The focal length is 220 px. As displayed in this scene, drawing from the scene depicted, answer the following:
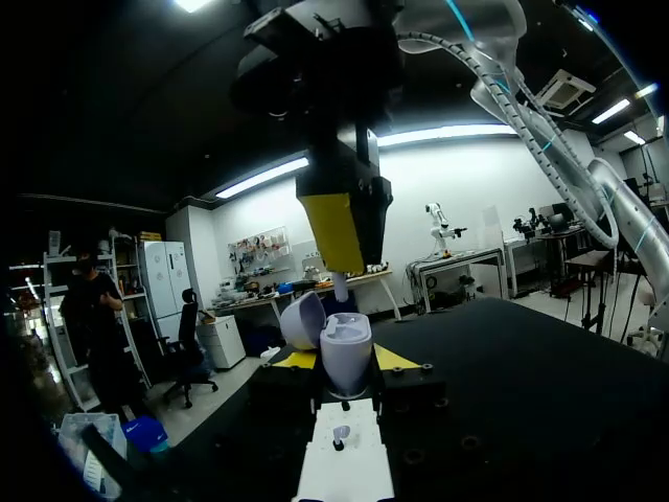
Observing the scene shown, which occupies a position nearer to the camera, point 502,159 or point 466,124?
point 466,124

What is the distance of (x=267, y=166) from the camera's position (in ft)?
9.511

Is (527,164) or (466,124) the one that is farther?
(527,164)

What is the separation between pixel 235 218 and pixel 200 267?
41.85 inches

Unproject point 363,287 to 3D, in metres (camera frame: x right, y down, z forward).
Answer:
(0.182, 0.328, 3.045)

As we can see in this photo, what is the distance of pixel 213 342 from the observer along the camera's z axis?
218.9 cm

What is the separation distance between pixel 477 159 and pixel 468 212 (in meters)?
0.960

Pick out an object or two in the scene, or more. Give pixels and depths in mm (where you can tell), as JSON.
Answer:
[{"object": "white earbud", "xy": [341, 286]}, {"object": "case", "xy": [345, 350], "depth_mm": 87}]

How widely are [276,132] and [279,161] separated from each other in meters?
0.582

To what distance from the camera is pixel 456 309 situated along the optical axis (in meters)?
0.606

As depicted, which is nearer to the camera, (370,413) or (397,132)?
(370,413)

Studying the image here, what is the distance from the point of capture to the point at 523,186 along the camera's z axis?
8.699ft

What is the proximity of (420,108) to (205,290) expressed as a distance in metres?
4.348

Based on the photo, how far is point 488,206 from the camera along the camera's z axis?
109.12 inches

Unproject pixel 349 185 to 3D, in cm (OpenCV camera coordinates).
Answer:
(0.0, -2.8, 7.6)

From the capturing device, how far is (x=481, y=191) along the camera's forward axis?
2798mm

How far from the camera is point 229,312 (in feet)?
10.083

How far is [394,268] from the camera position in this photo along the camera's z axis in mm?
3014
